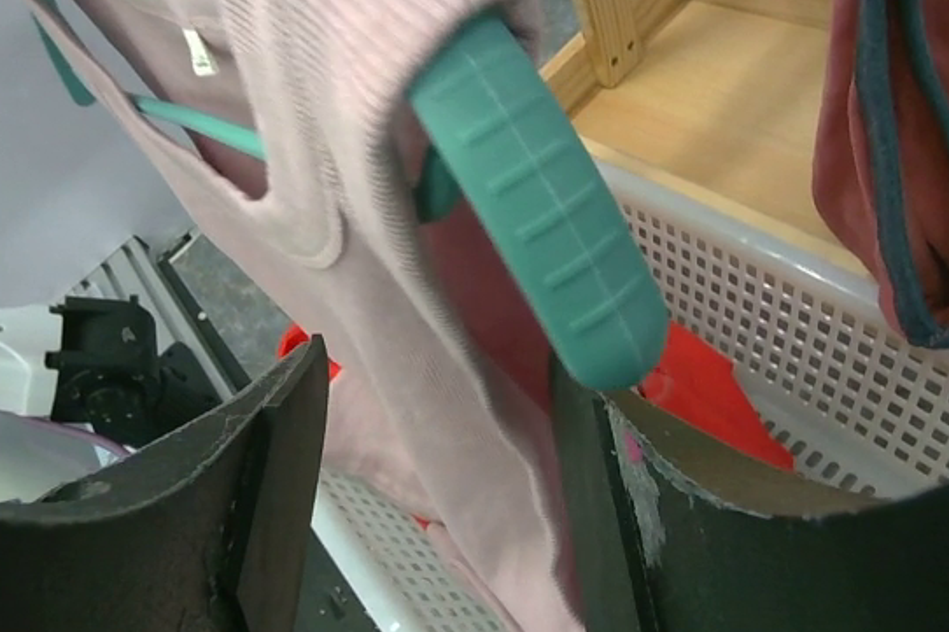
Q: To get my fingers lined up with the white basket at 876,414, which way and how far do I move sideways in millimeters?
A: right 218
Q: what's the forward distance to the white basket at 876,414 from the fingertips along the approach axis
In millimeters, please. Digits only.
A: 81
